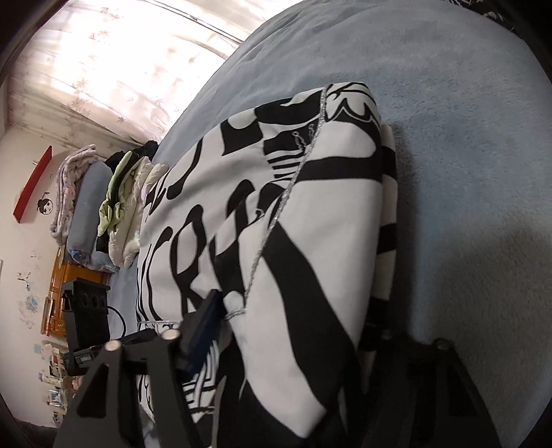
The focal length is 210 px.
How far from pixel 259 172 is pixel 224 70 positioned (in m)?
0.830

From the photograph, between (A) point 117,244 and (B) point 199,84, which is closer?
(A) point 117,244

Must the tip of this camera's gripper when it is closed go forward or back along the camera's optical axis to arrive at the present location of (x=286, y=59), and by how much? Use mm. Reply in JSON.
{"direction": "forward", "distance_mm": 107}

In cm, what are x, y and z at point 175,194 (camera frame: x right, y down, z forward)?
(-8.4, -3.5, 16.0)

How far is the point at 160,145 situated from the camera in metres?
1.112

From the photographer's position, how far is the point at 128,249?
49.3 centimetres

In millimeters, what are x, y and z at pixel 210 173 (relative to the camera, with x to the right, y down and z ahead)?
(-45, -44, 136)

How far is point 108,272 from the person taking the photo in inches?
42.94

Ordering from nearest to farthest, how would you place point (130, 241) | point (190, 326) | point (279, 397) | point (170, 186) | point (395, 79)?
point (279, 397) → point (190, 326) → point (395, 79) → point (170, 186) → point (130, 241)

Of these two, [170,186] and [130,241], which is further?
[130,241]

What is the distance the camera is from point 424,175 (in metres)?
0.073

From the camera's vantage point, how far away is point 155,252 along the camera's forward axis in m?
0.171

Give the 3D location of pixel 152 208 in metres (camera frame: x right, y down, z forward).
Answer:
(-0.128, -0.030, 0.191)

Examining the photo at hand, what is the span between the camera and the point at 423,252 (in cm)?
6.6

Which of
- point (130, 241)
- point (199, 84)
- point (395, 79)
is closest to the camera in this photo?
point (395, 79)

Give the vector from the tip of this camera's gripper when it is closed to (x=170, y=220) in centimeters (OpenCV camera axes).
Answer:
(-9.4, -5.2, 4.0)

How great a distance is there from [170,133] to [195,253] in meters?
1.168

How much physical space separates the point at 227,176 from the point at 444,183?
0.121 m

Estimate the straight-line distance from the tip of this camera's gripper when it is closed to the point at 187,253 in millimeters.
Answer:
67

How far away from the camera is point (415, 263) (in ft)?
0.221

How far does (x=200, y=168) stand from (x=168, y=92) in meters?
1.309

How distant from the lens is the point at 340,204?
0.060m

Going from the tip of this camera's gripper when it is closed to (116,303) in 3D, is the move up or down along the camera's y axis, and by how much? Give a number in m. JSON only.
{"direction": "down", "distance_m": 0.247}

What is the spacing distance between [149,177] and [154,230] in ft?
1.447

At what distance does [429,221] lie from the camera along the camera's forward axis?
2.66 inches

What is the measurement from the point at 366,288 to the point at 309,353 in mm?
24

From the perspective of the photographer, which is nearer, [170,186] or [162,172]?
[170,186]
